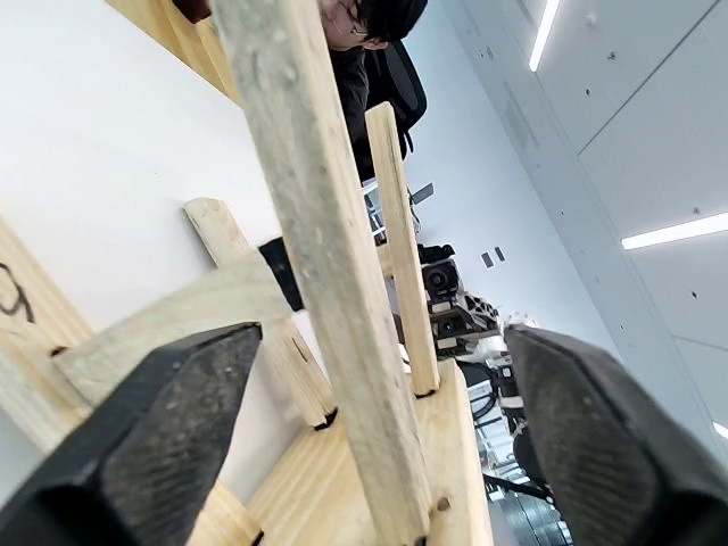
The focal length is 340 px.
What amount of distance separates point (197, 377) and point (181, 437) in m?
0.011

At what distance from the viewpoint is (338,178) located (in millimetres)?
70

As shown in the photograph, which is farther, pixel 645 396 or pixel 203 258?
pixel 203 258

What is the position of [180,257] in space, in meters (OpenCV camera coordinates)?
(-0.151, -0.033, 0.268)

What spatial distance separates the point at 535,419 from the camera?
0.081 metres

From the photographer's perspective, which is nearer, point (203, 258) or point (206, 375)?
point (206, 375)

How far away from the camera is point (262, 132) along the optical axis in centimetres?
6.8

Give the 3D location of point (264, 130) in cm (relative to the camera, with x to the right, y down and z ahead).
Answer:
(-2.2, -3.3, 6.7)

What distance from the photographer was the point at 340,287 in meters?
0.075

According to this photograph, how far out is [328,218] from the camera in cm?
7.1

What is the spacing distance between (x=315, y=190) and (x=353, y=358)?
0.124 ft

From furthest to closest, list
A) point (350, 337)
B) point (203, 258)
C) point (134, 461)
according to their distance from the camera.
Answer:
1. point (203, 258)
2. point (350, 337)
3. point (134, 461)

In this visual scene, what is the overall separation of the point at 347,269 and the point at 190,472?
1.94 inches

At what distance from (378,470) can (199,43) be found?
0.675 meters

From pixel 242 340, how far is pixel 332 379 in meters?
0.024

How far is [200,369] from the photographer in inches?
2.69

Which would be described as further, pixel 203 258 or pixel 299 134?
pixel 203 258

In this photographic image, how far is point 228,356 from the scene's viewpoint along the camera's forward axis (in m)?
0.079

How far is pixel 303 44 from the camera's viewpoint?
63 millimetres

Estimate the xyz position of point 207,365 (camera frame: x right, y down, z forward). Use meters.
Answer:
(-0.034, 0.013, 0.071)

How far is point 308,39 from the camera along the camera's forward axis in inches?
2.54

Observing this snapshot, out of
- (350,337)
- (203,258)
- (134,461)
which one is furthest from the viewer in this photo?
(203,258)
